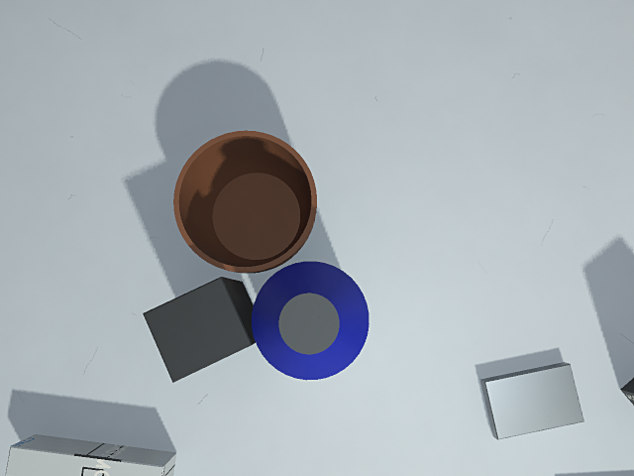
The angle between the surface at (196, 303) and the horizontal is 0 deg.
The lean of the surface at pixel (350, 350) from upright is 32 deg.
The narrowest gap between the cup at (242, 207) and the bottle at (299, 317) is 0.7 centimeters.
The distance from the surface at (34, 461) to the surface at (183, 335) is 16.4 centimeters.
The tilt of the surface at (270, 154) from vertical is 6 deg.
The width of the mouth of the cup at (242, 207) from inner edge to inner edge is 9.0 centimeters.
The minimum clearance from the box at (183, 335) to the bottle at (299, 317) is 0.4 centimeters.
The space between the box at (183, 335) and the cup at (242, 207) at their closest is 0.5 centimeters.
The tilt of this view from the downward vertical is 6 deg.
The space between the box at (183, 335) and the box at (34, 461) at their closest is 7.0 centimeters.
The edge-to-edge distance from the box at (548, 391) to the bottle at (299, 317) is 10.6 centimeters.
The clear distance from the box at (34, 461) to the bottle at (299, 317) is 11.3 centimeters.
